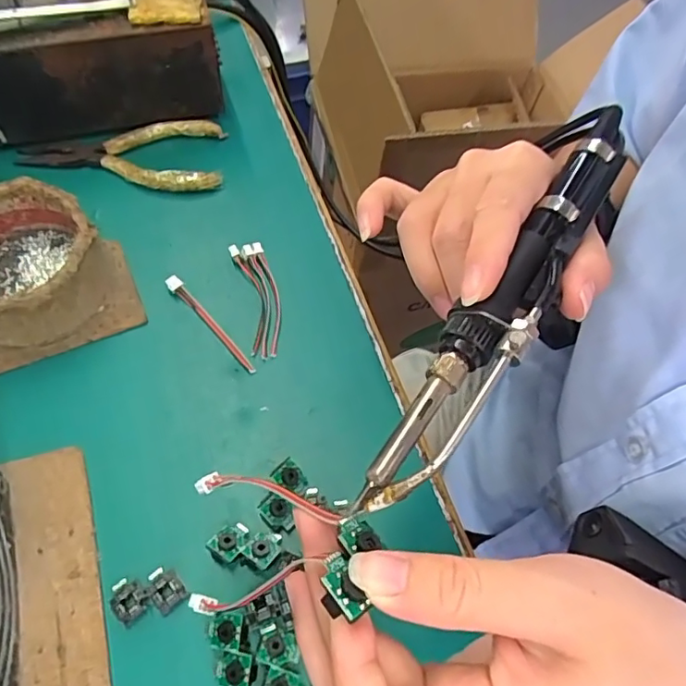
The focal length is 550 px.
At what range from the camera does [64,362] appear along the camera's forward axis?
299 mm

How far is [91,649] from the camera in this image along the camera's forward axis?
0.773ft

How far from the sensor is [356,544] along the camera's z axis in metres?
0.165

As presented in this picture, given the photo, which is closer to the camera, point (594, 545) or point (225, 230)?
point (594, 545)

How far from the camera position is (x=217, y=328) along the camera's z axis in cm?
31.5

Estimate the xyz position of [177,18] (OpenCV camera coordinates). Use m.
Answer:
(-0.099, -0.193, 0.330)

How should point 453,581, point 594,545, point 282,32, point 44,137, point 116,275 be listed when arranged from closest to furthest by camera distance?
point 453,581, point 594,545, point 116,275, point 44,137, point 282,32

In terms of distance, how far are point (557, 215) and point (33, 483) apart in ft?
0.875

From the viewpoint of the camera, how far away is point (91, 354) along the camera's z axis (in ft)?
0.993

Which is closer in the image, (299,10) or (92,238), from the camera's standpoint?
(92,238)

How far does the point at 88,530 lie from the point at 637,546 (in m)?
0.242

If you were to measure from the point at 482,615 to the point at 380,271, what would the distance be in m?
0.612

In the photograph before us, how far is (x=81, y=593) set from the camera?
0.805 ft

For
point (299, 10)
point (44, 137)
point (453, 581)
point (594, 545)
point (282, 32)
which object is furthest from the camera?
point (299, 10)

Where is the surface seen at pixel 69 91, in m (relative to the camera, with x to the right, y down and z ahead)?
(-0.170, -0.156, 0.345)

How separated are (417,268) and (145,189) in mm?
216

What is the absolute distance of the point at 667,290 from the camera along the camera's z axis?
0.806 feet

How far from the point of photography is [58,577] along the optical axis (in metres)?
0.248

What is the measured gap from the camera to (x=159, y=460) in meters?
0.278

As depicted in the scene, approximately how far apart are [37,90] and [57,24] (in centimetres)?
4.0

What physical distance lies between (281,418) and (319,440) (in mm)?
23

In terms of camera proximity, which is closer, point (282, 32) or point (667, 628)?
point (667, 628)

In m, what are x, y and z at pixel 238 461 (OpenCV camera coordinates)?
(-0.053, 0.060, 0.280)
